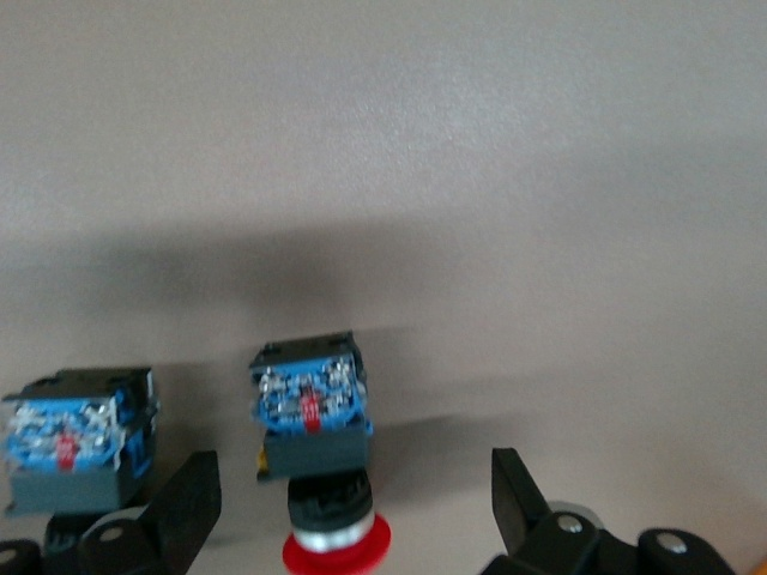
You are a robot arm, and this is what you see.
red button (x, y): (324, 491)
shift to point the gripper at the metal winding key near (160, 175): no metal winding key visible
